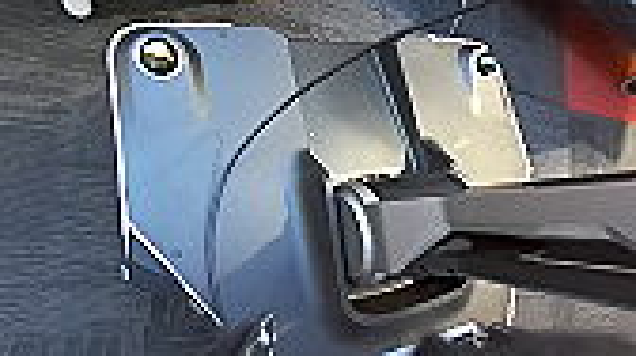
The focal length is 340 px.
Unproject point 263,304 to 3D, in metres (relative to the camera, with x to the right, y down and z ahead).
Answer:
(-0.058, 0.134, 0.387)

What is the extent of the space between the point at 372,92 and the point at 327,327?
0.367 m

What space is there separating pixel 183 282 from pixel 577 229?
34.5 centimetres

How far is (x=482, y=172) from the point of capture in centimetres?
57.0

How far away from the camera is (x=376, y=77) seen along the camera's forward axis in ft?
1.862

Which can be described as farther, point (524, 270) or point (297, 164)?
point (297, 164)

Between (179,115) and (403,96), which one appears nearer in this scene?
(179,115)

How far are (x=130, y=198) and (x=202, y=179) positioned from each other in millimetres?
77

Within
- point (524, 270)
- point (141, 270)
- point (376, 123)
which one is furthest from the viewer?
point (376, 123)

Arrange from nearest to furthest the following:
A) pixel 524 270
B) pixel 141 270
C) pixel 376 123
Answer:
pixel 524 270
pixel 141 270
pixel 376 123

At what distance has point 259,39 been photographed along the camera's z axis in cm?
46.4

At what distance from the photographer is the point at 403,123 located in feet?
1.818

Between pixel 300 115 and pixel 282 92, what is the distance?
0.130 ft

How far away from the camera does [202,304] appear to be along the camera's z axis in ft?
1.199

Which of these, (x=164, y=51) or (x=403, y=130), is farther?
(x=403, y=130)

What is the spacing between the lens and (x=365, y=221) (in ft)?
1.198

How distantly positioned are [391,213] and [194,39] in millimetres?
325

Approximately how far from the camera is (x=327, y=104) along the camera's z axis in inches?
20.47

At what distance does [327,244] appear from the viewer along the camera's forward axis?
0.404 m

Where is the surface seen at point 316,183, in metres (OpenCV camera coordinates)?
(0.003, -0.005, 0.414)

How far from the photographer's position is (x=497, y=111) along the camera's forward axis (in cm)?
61.7

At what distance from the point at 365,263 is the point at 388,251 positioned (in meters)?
0.036

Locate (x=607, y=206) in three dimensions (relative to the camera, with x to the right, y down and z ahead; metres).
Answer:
(0.161, 0.010, 0.184)
